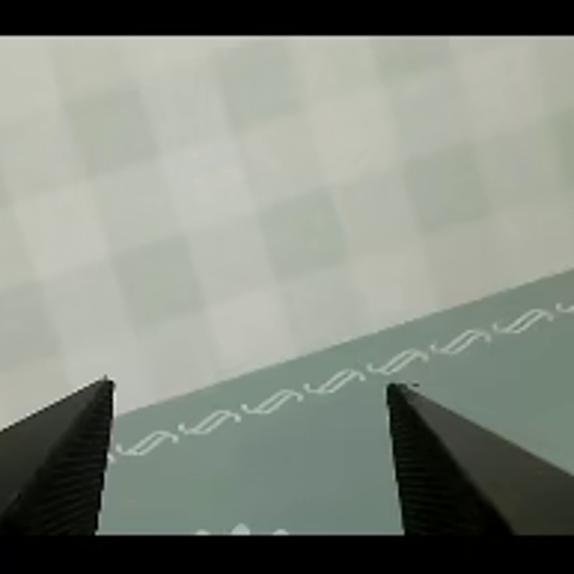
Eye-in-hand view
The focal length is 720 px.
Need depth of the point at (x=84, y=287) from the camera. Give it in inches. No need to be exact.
14 inches
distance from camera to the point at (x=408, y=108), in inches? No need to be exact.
14 inches
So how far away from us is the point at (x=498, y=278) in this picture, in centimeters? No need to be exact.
38 centimeters
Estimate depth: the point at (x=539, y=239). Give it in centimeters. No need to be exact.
38 centimeters
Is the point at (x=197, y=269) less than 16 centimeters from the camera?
no
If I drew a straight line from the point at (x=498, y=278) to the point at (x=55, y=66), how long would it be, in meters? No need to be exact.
0.25 meters
